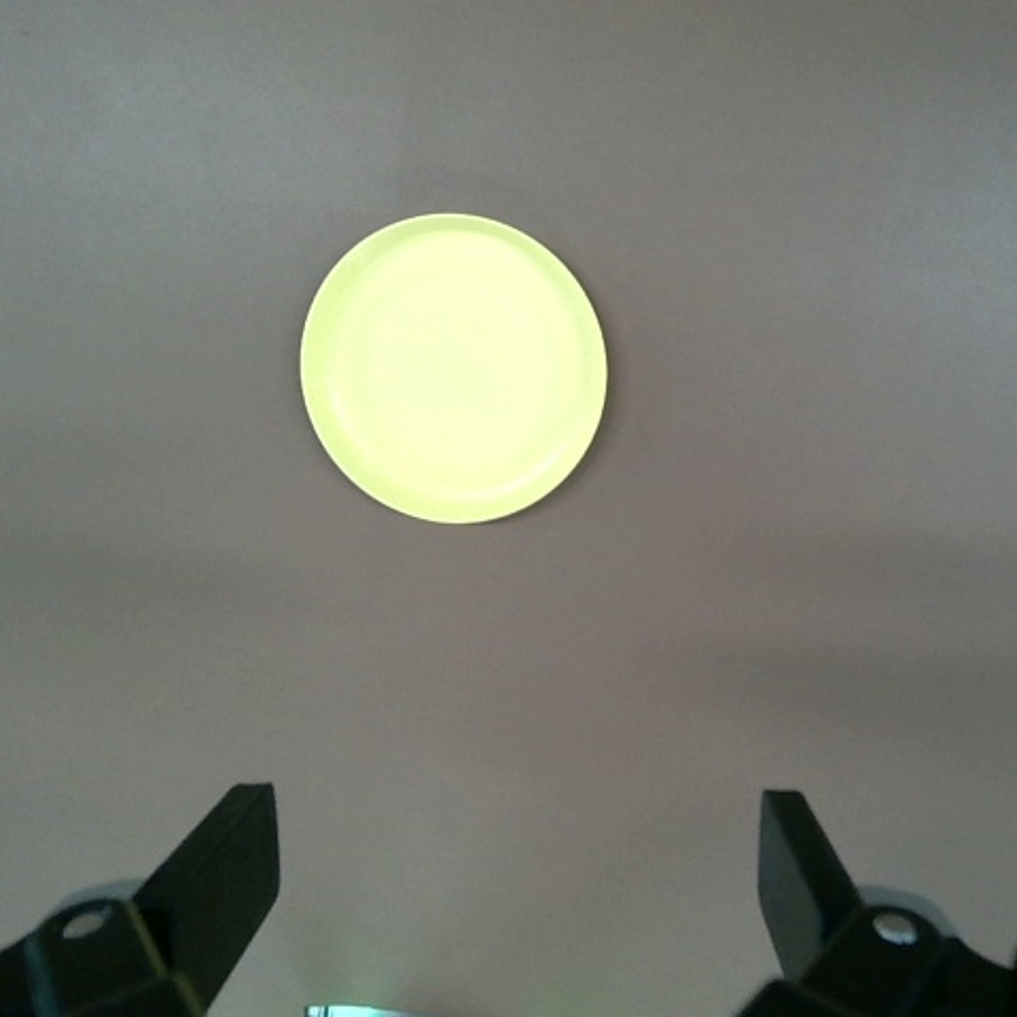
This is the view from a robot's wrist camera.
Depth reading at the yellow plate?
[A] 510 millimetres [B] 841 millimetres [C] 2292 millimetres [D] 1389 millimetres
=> [A] 510 millimetres
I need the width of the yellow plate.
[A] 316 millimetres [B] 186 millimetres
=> [B] 186 millimetres
